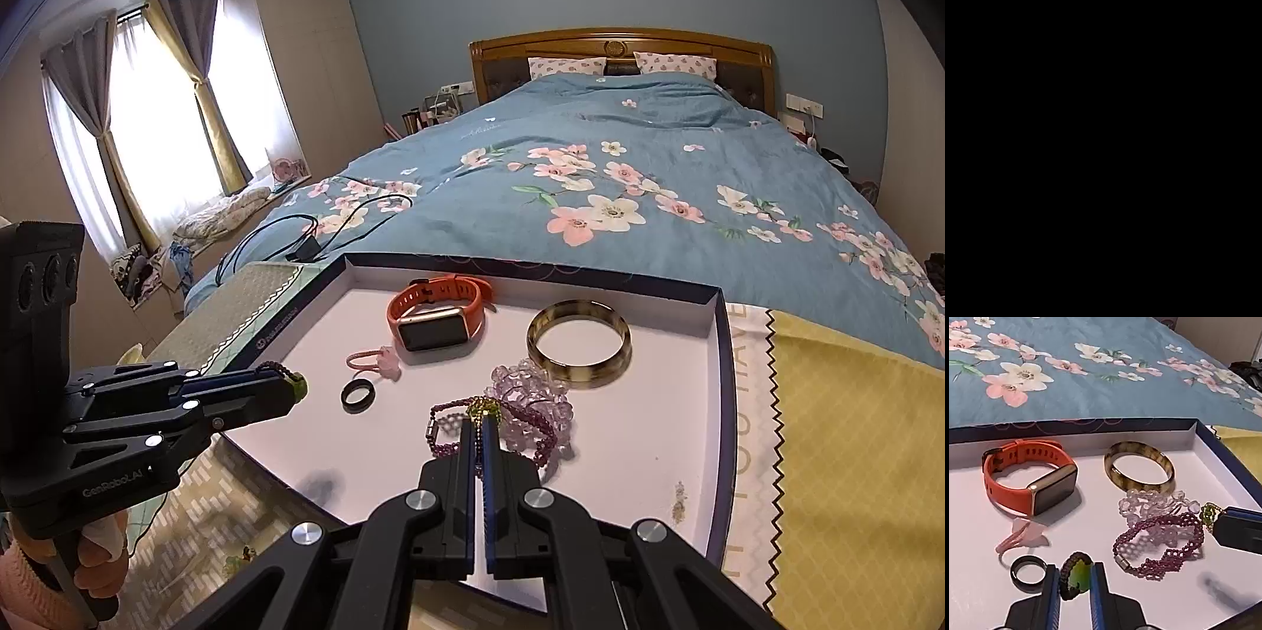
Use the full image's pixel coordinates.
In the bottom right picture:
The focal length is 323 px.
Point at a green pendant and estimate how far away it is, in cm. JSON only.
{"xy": [1076, 577], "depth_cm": 12.5}
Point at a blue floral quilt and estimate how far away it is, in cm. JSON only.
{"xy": [965, 328], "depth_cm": 64.5}
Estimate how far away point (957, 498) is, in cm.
21.2
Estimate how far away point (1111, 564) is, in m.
0.20
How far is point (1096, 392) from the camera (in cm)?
52.1
